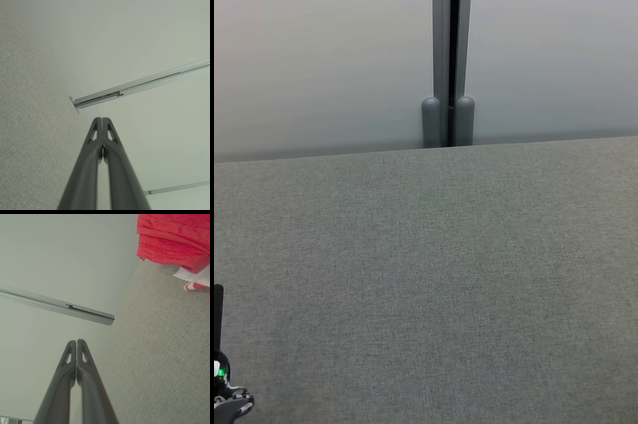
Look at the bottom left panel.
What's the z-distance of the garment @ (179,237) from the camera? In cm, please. About 17.1 centimeters from the camera.
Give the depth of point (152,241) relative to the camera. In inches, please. The depth is 8.2 inches.
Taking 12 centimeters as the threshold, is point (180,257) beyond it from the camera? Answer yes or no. yes
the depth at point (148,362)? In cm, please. About 24.2 centimeters.
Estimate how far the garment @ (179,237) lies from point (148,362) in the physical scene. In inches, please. Best guess: 6.6 inches.
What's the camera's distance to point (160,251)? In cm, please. Somewhere near 18.9 centimeters.
